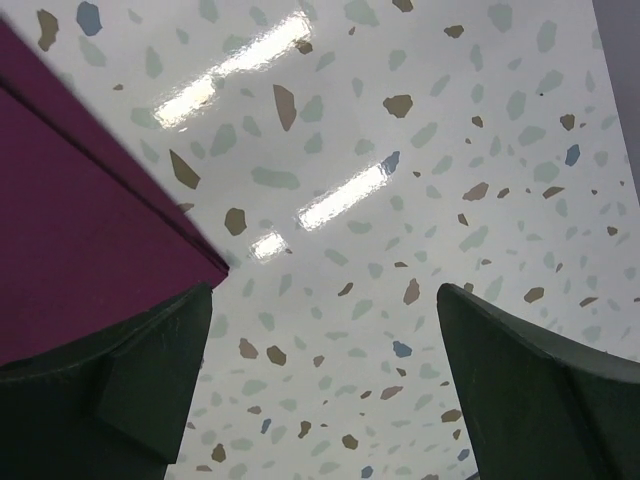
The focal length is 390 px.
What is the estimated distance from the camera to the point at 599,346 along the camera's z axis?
37.4 centimetres

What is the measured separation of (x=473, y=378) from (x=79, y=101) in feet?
0.797

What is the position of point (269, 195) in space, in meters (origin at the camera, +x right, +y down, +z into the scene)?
(-0.039, -0.033, 0.260)

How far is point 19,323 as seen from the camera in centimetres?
25.3

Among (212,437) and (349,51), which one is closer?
(349,51)

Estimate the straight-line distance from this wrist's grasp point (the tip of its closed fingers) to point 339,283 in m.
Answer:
0.145

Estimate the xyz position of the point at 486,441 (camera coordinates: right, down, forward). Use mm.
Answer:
(43, 52, 105)

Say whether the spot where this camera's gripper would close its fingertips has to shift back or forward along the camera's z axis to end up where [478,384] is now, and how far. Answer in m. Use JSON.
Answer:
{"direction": "back", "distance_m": 0.039}

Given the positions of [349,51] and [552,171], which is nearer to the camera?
[349,51]

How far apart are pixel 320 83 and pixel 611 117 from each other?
22.1 cm

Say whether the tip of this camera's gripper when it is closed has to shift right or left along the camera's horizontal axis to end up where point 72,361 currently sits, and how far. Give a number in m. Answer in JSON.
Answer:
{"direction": "left", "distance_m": 0.048}

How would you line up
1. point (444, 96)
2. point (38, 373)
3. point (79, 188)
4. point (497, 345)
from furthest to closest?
point (444, 96), point (79, 188), point (497, 345), point (38, 373)

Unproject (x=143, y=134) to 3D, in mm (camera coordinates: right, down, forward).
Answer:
(-110, -66, 232)

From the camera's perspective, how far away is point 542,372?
0.255 ft

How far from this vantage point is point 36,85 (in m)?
0.211

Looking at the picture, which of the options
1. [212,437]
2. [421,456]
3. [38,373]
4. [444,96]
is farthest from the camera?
[421,456]

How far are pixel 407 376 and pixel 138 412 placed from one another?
0.282m

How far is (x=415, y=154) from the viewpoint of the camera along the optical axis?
270mm

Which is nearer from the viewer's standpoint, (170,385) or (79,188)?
(170,385)

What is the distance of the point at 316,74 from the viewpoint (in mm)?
240

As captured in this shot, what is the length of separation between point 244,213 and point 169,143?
0.204 ft

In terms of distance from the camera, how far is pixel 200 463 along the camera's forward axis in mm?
328

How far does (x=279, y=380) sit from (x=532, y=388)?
0.258m

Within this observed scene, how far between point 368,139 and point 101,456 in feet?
0.742

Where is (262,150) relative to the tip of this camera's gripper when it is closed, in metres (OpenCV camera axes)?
(-0.040, -0.079, 0.100)

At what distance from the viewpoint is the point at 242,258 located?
272 mm

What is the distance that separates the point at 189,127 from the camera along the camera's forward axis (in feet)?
0.774
